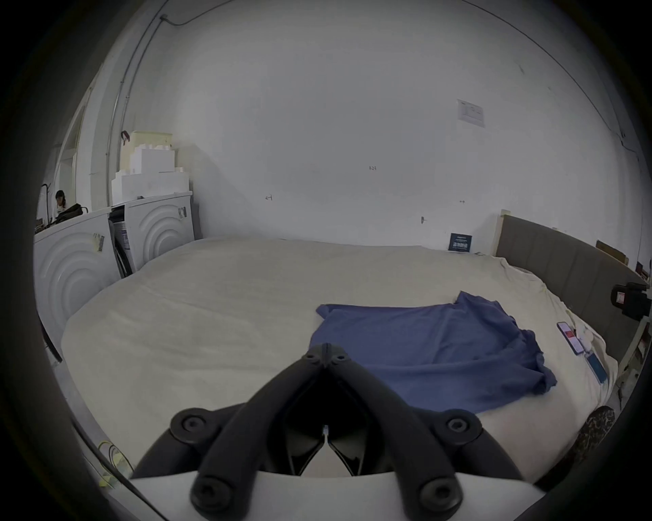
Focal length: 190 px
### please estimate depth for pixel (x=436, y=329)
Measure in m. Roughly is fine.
Maybe 0.41 m.

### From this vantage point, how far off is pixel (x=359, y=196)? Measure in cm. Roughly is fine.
Looks like 109 cm.

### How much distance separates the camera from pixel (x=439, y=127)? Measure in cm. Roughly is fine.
I'd say 86 cm.

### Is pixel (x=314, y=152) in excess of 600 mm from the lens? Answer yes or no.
Yes.

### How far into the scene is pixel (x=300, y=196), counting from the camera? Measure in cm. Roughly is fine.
Roughly 114 cm from the viewpoint.

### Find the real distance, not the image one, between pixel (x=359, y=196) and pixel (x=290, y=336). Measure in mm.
Looks like 927 mm.

